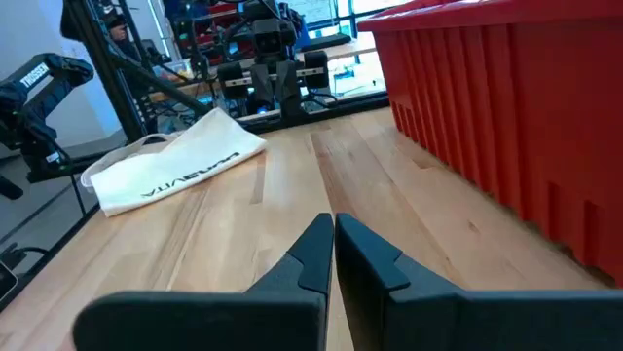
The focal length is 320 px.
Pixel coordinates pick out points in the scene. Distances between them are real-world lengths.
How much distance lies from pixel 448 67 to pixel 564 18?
0.527 ft

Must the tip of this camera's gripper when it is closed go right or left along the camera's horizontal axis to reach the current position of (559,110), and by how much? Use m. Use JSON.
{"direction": "right", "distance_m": 0.159}

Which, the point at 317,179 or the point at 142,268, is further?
the point at 317,179

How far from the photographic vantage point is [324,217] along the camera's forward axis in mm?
99

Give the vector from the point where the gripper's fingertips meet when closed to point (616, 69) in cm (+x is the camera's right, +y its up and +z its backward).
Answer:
(15.2, 7.5, -5.7)

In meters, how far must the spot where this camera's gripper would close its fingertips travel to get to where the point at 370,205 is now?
0.299

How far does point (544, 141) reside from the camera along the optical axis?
0.237 metres

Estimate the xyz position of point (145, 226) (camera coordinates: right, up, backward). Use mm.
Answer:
(-246, -75, -467)

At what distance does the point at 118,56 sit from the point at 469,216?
0.737 meters

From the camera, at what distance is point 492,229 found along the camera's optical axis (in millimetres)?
318

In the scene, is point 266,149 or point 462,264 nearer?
point 462,264

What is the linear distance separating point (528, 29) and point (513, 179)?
0.140 meters

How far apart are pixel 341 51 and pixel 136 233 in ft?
7.258

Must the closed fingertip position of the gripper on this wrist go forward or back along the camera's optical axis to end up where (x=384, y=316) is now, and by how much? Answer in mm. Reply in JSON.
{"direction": "back", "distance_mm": 50}

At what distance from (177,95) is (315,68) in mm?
369

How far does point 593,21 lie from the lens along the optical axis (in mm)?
168

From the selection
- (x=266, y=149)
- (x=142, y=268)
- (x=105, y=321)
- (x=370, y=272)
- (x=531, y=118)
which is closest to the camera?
(x=105, y=321)

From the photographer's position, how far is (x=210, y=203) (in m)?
0.494

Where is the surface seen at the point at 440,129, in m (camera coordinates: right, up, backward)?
(0.172, 0.062, -0.415)

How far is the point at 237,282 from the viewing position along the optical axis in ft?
1.064

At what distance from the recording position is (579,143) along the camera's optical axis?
20.6 cm

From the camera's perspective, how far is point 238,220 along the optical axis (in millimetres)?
431

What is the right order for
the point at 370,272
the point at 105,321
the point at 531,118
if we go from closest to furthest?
the point at 105,321 < the point at 370,272 < the point at 531,118

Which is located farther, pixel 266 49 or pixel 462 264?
pixel 266 49

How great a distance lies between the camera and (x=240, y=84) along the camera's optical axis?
552mm

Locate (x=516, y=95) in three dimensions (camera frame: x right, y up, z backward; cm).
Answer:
(16.3, 6.4, -24.7)

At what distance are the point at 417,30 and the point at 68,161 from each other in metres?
0.854
